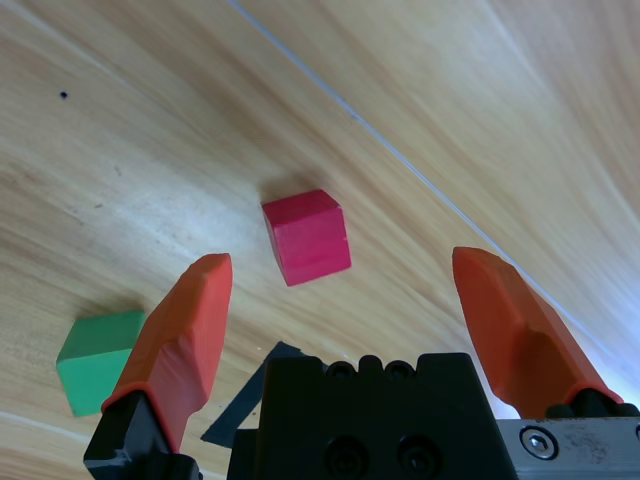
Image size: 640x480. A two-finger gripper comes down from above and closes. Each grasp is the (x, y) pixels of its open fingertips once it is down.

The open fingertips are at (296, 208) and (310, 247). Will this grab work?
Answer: No

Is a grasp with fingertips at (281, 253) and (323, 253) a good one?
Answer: No

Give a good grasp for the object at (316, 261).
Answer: [[252, 243], [347, 216]]

